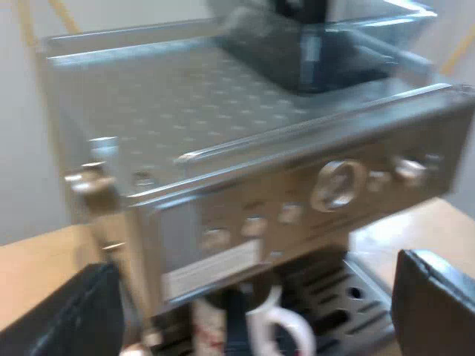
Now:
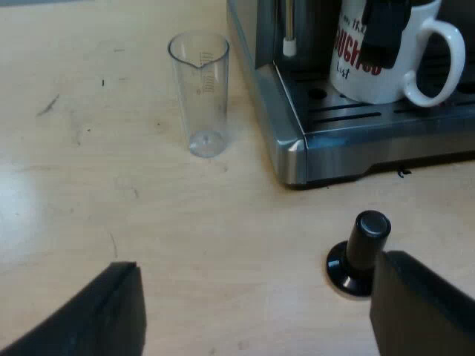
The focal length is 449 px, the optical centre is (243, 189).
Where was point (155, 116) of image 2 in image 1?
out of view
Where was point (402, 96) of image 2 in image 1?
out of view
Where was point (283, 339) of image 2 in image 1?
out of view
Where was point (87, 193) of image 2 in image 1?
out of view
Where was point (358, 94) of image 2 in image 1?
out of view
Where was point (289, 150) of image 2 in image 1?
out of view
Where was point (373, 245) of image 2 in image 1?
out of view
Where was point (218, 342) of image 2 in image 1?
out of view
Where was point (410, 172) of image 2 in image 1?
out of view
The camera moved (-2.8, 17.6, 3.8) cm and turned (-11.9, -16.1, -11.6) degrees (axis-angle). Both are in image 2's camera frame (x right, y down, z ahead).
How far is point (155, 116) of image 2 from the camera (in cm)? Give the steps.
Match in image 1: out of view, so can't triangulate
Depth ~ 49.1 cm
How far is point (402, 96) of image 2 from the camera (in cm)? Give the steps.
Match in image 1: out of view, so can't triangulate
Depth ~ 42.2 cm
